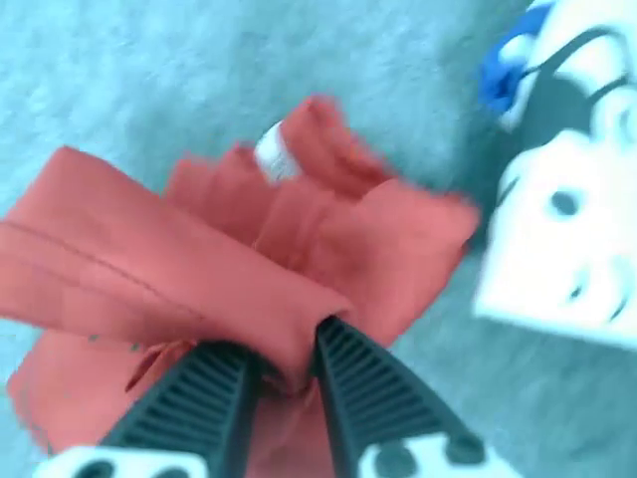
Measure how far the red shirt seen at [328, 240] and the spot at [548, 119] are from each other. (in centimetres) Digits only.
7.9
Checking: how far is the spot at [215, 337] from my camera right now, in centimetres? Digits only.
11.1
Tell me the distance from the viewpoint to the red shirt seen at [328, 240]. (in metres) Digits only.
0.152
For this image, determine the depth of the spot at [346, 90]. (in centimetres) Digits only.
20.6
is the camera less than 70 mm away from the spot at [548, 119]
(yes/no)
No.
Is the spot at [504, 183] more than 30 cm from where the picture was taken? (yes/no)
No.
